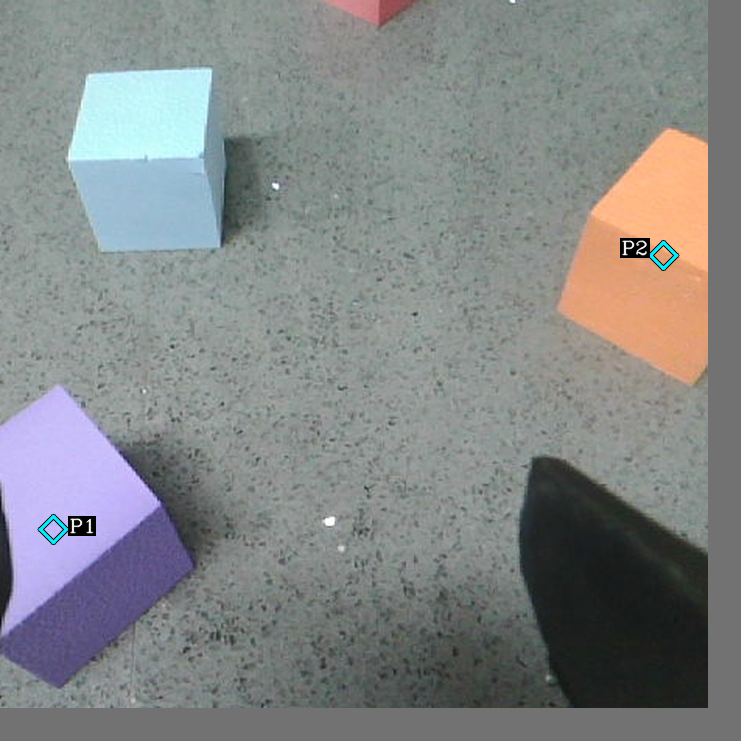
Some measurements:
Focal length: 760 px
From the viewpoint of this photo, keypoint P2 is 274mm away.
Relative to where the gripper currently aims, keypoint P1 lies 66mm left and 72mm down.
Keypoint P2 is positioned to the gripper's right.
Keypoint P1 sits 234mm from the camera.
